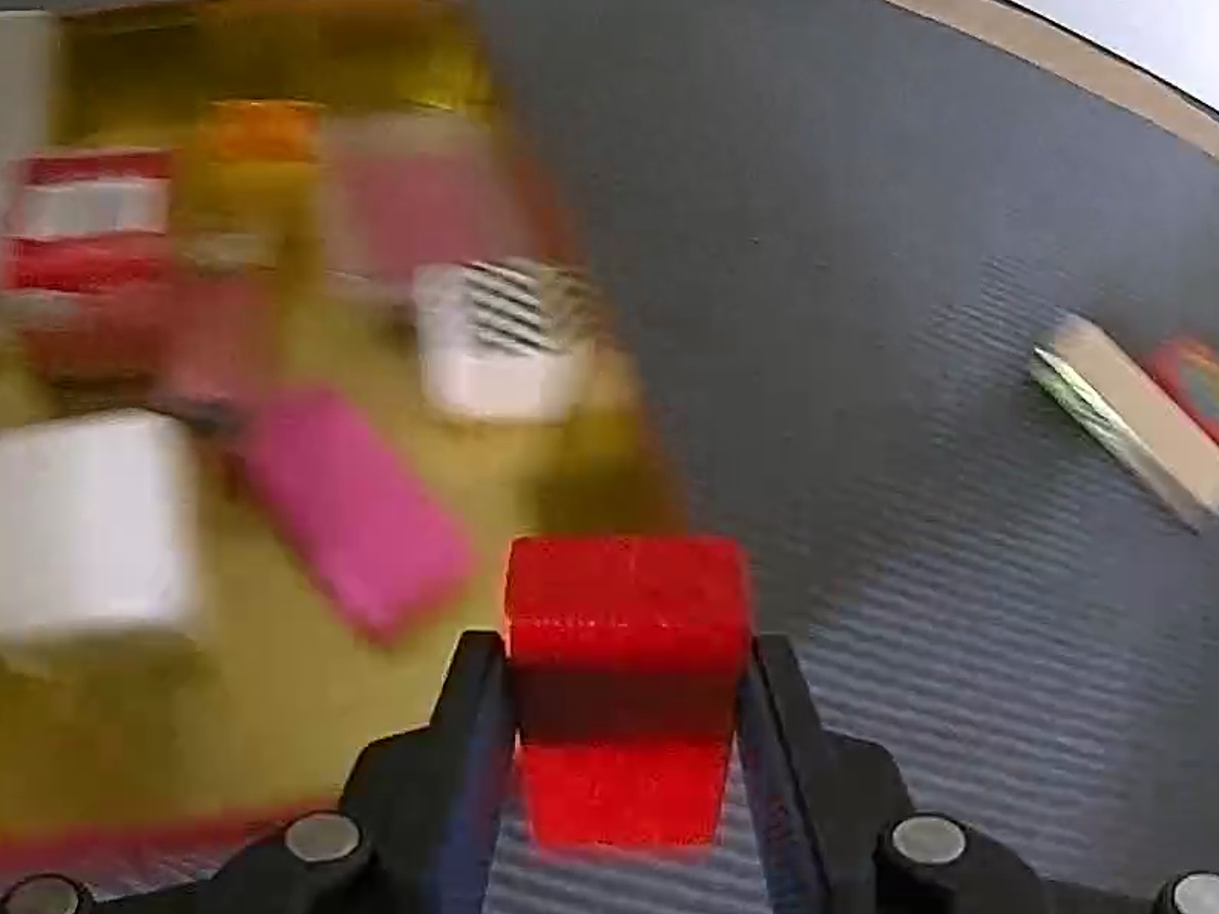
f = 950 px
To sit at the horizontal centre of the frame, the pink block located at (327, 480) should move right.
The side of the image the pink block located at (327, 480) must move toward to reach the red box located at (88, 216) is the left.
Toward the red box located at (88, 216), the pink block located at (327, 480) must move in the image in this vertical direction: up.
